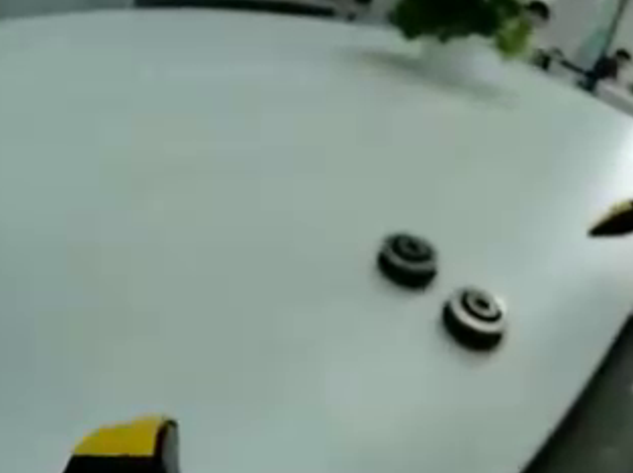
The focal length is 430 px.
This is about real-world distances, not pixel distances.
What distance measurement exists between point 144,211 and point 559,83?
1723mm

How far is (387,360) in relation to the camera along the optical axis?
238 mm

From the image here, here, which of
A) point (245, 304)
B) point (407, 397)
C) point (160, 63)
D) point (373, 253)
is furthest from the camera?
point (160, 63)

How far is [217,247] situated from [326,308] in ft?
0.285

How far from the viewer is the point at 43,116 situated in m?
0.398

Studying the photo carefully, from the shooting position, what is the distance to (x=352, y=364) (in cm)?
23.3

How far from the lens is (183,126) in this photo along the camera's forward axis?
17.09 inches

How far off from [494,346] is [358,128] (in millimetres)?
341

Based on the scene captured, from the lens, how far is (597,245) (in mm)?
400

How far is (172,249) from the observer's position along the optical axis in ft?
0.921

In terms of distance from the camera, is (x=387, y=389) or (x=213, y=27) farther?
(x=213, y=27)

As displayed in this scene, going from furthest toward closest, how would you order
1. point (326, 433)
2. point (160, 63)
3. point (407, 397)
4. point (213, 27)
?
point (213, 27)
point (160, 63)
point (407, 397)
point (326, 433)

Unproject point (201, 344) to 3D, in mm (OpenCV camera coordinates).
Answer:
(-64, 58, 225)

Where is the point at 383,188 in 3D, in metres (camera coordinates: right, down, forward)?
(0.063, -0.045, 0.404)

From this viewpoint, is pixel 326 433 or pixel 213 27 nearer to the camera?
pixel 326 433

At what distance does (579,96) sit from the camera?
1368 mm

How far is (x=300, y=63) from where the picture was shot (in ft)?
2.406

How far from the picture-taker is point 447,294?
294mm

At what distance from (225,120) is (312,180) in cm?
14.6

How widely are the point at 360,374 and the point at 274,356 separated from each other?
48mm

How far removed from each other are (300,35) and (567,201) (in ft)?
2.412

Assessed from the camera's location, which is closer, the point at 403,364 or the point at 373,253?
the point at 403,364

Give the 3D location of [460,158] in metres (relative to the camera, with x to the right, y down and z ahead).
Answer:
(0.178, -0.098, 0.511)
